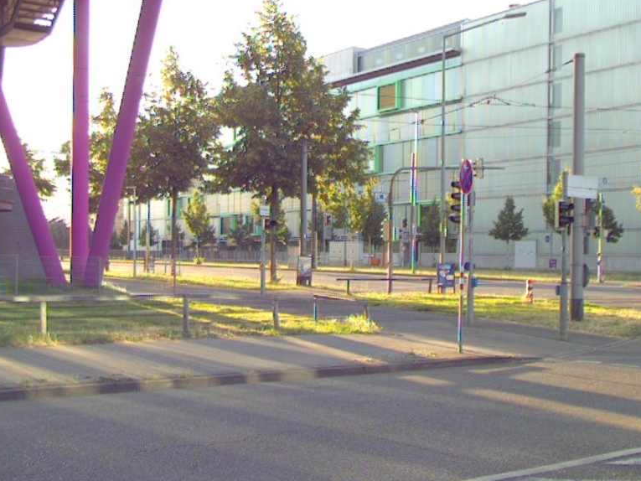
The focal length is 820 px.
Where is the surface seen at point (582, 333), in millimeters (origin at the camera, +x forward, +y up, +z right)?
(18331, -1923, 5517)

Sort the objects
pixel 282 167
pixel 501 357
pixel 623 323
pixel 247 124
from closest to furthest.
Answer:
pixel 501 357
pixel 623 323
pixel 282 167
pixel 247 124

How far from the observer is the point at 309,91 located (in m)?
38.8

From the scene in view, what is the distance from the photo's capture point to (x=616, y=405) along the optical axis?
9.25m

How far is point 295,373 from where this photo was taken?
1134 centimetres

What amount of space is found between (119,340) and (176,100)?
3742 cm

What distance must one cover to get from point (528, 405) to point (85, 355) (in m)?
5.96

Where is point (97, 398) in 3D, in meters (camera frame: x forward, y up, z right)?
(8.84, -1.67, -2.47)

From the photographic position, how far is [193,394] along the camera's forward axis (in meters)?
9.19

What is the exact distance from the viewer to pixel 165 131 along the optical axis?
46.8m

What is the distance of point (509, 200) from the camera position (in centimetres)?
8266

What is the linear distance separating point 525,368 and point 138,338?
605cm

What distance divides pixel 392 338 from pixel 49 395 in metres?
7.56

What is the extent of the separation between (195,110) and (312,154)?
40.0 feet

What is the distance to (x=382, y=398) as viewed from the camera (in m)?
9.14

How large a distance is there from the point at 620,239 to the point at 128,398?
250 feet

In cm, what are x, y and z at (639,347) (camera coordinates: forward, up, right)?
(1586, -189, 577)

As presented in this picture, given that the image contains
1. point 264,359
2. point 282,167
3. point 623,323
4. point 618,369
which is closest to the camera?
point 264,359

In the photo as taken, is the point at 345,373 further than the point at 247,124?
No

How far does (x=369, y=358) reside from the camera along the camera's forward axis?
1251 centimetres

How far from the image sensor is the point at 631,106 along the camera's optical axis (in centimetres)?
7856

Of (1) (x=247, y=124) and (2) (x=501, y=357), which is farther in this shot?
(1) (x=247, y=124)
